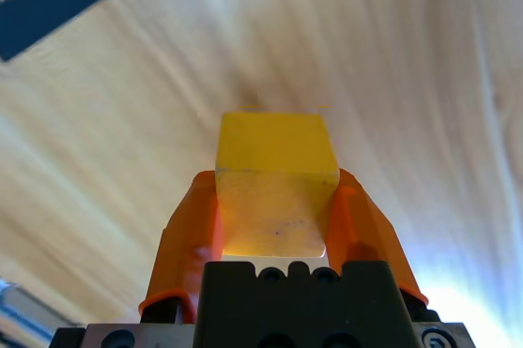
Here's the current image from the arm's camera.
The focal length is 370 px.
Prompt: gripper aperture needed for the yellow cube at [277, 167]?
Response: 4.1 cm or so.

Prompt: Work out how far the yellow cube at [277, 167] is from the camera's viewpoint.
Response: That's 12.4 cm.

